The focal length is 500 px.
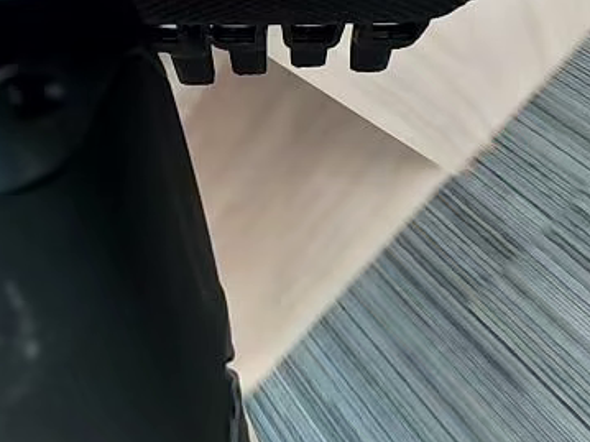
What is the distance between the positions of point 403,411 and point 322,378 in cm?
11.6

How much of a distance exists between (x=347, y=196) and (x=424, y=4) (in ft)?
1.789

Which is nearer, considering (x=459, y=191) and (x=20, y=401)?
(x=20, y=401)

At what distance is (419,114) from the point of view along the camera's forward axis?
432mm

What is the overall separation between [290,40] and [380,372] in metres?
0.592

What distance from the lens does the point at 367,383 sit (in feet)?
2.177

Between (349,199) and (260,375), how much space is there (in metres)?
0.292

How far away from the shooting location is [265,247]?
67.5 cm

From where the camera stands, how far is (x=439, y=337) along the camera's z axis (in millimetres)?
619

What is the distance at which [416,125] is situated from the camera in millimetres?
443

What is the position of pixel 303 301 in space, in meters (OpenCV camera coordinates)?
(0.010, 0.106, 0.666)

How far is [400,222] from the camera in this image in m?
0.632

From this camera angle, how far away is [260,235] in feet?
2.227

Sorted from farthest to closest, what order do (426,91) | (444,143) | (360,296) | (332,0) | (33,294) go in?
(360,296), (444,143), (426,91), (332,0), (33,294)

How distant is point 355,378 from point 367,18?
0.641 meters

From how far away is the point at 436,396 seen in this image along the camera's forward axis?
24.33 inches

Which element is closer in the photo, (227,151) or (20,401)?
(20,401)

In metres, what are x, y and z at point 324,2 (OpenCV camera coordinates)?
(0.004, -0.033, 0.072)

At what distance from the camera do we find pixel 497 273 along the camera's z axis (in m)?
0.589

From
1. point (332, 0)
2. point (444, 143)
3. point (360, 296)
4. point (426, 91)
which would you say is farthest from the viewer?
point (360, 296)

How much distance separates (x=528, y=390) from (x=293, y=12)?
23.37 inches

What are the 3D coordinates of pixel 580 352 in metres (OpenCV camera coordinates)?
(0.301, 0.138, 0.542)

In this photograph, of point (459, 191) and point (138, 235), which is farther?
point (459, 191)
